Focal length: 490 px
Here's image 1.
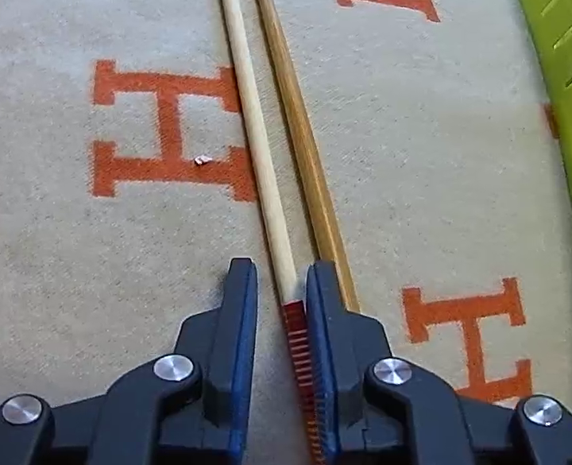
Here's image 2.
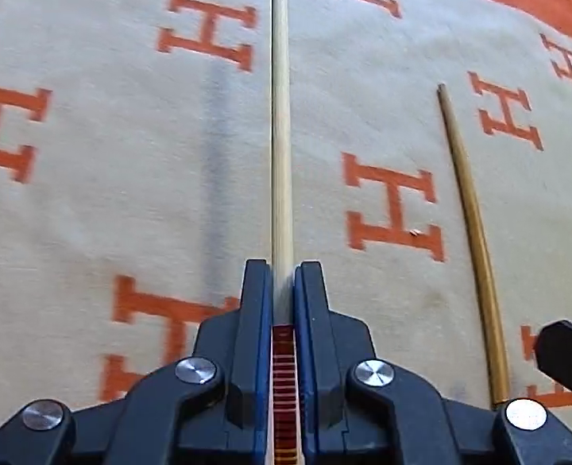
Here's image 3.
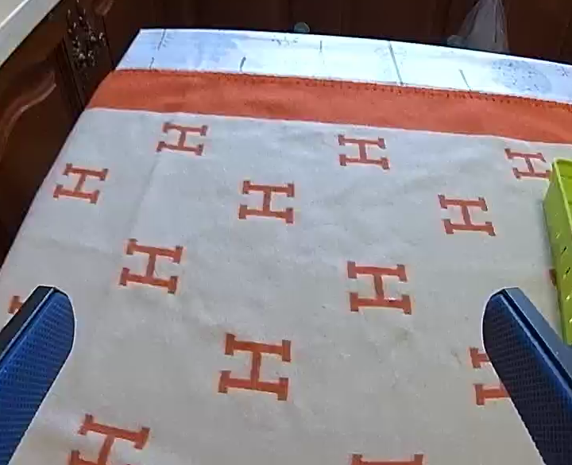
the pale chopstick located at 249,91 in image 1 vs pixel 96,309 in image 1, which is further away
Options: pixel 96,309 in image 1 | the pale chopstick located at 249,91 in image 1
the pale chopstick located at 249,91 in image 1
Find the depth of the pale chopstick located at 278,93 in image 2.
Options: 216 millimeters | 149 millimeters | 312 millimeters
149 millimeters
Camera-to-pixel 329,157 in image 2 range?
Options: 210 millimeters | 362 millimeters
210 millimeters
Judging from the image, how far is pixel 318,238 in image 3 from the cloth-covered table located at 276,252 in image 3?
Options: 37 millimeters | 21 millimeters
37 millimeters
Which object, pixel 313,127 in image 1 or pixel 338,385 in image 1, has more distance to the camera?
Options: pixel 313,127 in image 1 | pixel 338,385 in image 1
pixel 313,127 in image 1
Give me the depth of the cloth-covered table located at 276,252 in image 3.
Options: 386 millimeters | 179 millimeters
386 millimeters
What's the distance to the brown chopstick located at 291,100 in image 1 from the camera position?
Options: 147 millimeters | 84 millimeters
147 millimeters
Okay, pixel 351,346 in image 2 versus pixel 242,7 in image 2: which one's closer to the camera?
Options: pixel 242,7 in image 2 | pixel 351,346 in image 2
pixel 351,346 in image 2
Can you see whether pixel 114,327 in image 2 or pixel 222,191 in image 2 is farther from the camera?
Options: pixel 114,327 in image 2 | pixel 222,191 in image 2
pixel 222,191 in image 2
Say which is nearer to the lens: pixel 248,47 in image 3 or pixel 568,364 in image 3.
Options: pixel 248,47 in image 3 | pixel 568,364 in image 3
pixel 568,364 in image 3
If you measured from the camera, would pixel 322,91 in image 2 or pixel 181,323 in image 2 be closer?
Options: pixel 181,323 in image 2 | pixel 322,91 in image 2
pixel 181,323 in image 2
